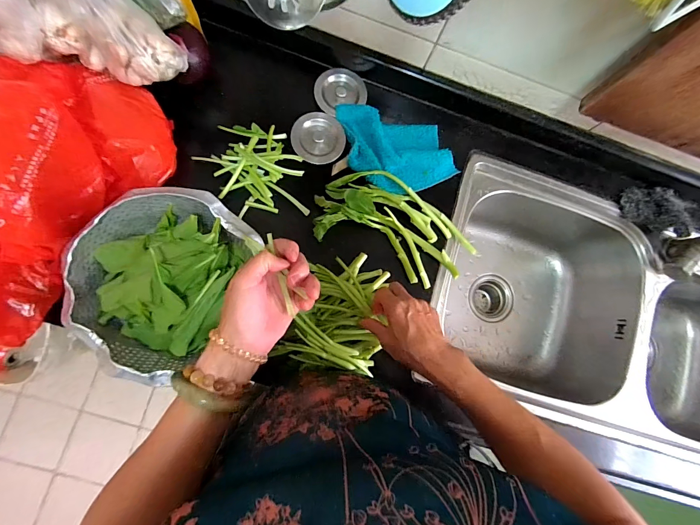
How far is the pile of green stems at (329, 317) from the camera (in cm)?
51.9
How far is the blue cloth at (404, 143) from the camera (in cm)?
57.8
